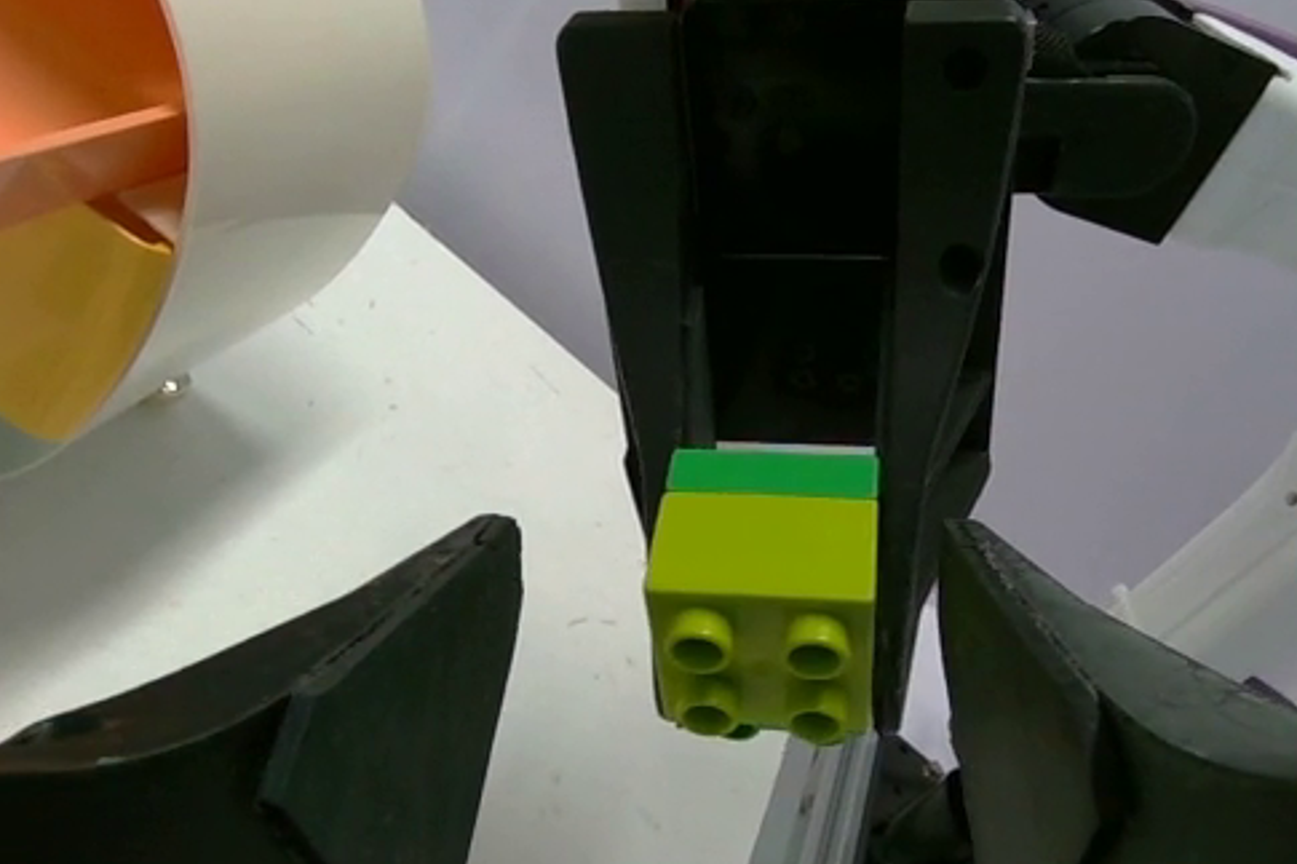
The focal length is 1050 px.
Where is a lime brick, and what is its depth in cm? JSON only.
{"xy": [760, 587], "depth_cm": 14.3}
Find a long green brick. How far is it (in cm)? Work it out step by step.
Location: (731, 472)
Edges: (672, 469), (878, 477)
Size in pixels = √((878 - 672)² + (477 - 469)²) = 206 px
Physical size ≈ 3.1 cm
Depth = focal length · physical size / size in pixels = 1050 · 3.1 / 206 = 15.8 cm
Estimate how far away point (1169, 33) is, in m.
0.267
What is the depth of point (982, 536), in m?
0.133
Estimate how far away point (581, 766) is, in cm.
49.8
